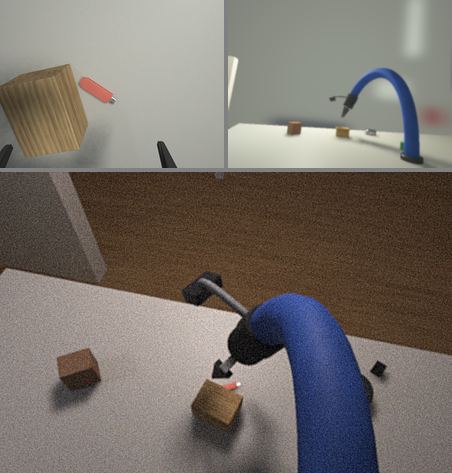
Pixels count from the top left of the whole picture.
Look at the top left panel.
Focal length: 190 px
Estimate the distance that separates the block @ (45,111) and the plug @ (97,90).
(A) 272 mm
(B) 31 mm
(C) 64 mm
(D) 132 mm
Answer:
(C)
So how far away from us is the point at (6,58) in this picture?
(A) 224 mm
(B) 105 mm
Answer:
(A)
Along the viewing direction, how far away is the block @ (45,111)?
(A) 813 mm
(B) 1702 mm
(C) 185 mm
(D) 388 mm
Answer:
(C)
